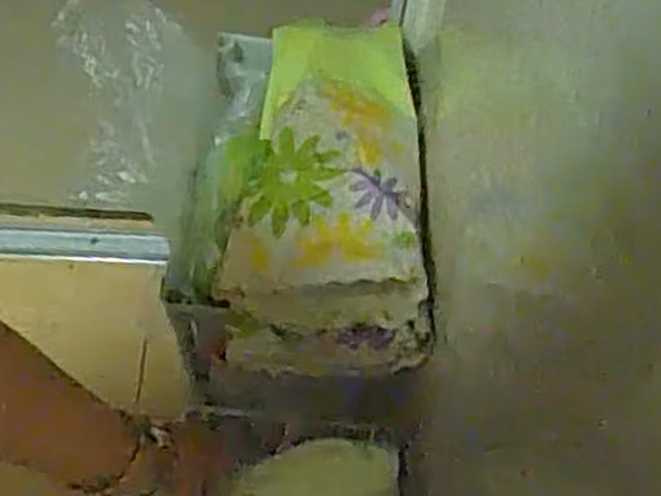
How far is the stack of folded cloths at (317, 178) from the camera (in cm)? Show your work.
Opposite edges: (301, 23), (301, 377)
Actual size ~ 27.7 cm
Size in pixels = 377 - 23 = 354 px
Focal length ~ 870 px
Distance = focal length * actual size / size in pixels = 870 * 27.7 / 354 = 68.1 cm
